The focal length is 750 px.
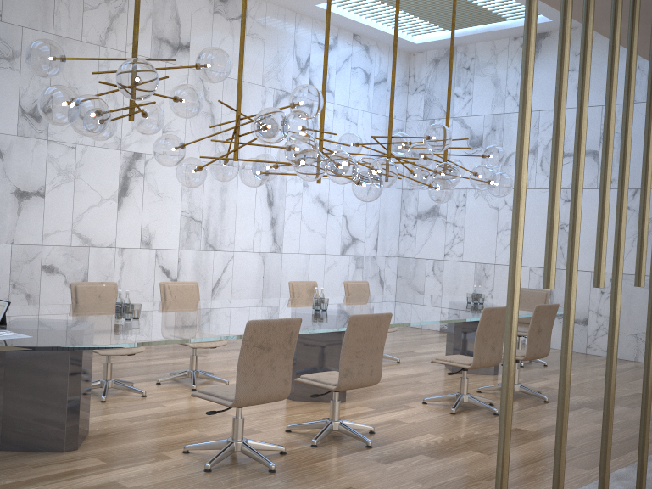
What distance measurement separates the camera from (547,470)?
5.33 m

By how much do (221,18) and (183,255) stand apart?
342cm

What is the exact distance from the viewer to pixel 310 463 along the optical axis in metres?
5.10

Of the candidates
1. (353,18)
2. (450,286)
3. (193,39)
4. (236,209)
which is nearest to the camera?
(193,39)

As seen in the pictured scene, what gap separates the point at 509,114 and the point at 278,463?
8982 mm

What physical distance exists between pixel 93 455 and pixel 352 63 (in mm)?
9218

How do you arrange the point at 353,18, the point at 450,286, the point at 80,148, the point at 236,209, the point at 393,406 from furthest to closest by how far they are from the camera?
1. the point at 450,286
2. the point at 353,18
3. the point at 236,209
4. the point at 80,148
5. the point at 393,406

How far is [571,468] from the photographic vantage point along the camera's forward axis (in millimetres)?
5431

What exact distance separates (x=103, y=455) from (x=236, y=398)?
1037 mm

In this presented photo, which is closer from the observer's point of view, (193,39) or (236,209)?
(193,39)

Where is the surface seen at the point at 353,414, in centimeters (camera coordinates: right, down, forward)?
(24, 149, 661)

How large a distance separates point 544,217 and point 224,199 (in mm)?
5092

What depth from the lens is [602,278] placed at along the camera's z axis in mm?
1685

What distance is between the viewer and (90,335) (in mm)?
4696

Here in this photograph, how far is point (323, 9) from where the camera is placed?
37.8ft

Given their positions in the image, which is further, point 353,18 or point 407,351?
point 353,18

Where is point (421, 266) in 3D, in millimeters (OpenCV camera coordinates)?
(1719, 390, 13620)

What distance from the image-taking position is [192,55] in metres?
10.3

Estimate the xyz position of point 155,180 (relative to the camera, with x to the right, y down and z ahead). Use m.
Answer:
(-2.28, -0.85, 9.95)

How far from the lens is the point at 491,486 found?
488cm

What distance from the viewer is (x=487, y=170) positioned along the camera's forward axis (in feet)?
26.6

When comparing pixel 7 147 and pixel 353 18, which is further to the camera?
pixel 353 18

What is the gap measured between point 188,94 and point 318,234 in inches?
254
